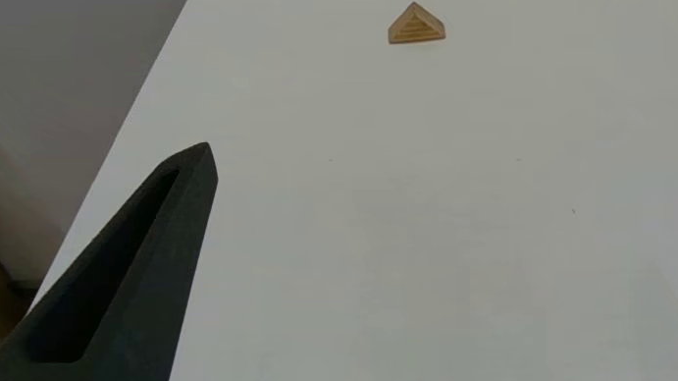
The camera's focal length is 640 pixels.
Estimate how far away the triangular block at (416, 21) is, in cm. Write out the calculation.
Real size: about 4.2 cm
Opposite edges: (390, 24), (440, 20)
Apparent size = sqrt((440 - 390)^2 + (24 - 20)^2) = 50 px
Depth = focal length * real size / apparent size = 640 * 4.2 / 50 = 53.8 cm
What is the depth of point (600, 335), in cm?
32.1
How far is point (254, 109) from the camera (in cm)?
48.5
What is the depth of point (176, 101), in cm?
50.0
